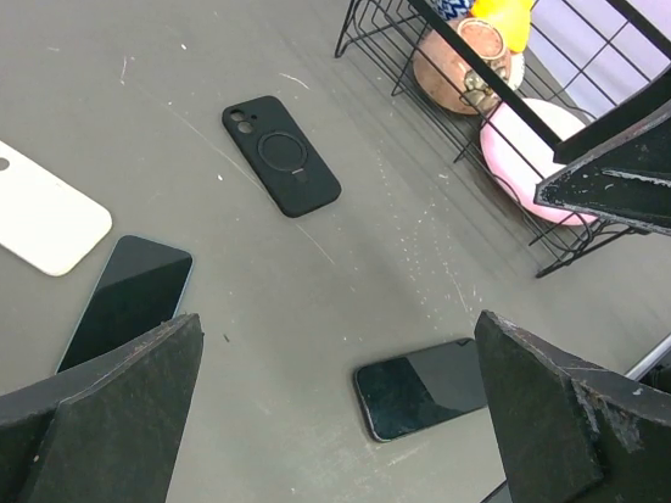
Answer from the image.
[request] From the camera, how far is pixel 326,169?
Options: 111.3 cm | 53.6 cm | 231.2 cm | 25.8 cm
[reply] 53.6 cm
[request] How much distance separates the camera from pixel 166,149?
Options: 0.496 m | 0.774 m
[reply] 0.496 m
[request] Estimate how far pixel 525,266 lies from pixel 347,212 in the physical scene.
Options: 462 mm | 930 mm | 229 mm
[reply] 229 mm
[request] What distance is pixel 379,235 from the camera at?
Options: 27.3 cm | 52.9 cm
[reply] 52.9 cm
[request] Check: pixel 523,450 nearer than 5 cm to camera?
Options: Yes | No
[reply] No
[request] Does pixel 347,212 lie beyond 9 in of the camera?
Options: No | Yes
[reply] Yes
